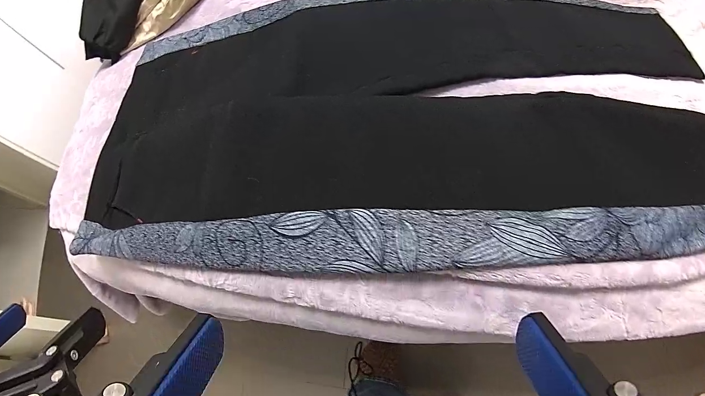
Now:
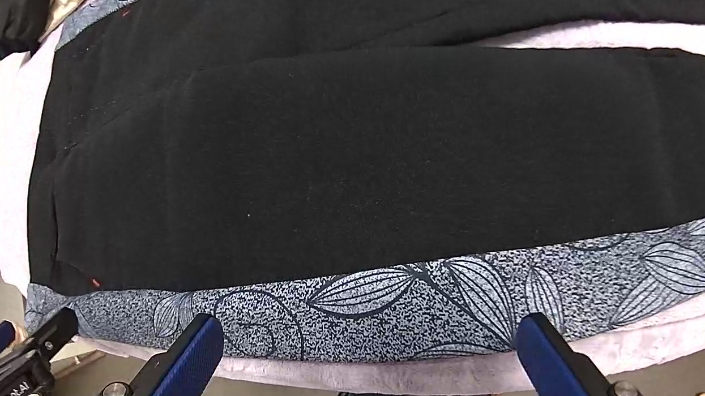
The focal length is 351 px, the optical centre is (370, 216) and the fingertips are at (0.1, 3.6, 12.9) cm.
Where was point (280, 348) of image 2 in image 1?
[249, 257]
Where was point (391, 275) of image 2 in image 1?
[316, 214]
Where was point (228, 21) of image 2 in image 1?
[262, 69]
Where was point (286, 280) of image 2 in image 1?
[261, 214]
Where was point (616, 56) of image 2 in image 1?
[503, 101]
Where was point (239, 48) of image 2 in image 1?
[266, 87]
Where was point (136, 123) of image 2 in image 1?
[192, 126]
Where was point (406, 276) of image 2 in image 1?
[324, 216]
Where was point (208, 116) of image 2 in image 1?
[239, 126]
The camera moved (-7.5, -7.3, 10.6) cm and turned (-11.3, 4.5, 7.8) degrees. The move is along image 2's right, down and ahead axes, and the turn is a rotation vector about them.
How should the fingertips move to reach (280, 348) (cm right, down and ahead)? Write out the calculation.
Match in image 1: (249, 257)
Lens distortion: small
With the camera's turn undone = (249, 257) rotated by (11.3, -4.5, -7.8) degrees = (221, 206)
Shift in y = 206 - 348 = -142 px
Pixels from centre = 206 - 216 = -10 px
Depth = (focal length * move down - pixels from centre * move ahead) / shift = (351 * (-7.3) - (-10) * 10.6) / (-142) = (-2562.3 - (-106)) / (-142) = -2456.3 / (-142) = 17.3 cm
Right of the camera ~ -4.8 cm
Down from the camera ~ 7.0 cm
From the fingertips = (right, down, depth) - fingertips = (-4.8, 7.0, 17.3) - (0.1, 3.6, 12.9) = (-4.9, 3.4, 4.4) cm
Is that point where the fingertips would close? no
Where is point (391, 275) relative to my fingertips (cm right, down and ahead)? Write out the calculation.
Match in image 1: (316, 214)
Lens distortion: small
With the camera's turn undone = (316, 214) rotated by (11.3, -4.5, -7.8) degrees = (281, 153)
Shift in y = 153 - 275 = -122 px
Pixels from centre = 153 - 216 = -63 px
Depth = (focal length * move down - pixels from centre * move ahead) / shift = (351 * (-7.3) - (-63) * 10.6) / (-122) = (-2562.3 - (-667.8)) / (-122) = -1894.5 / (-122) = 15.5 cm
Right of the camera = (x - centre x) * depth / focal length = (391 - 370) * 15.5 / 351 = 0.9 cm
Down from the camera = (y - centre y) * depth / focal length = (275 - 216) * 15.5 / 351 = 2.6 cm
From the fingertips = (right, down, depth) - fingertips = (0.9, 2.6, 15.5) - (0.1, 3.6, 12.9) = (0.8, -1.0, 2.6) cm
Is that point where the fingertips would close? no
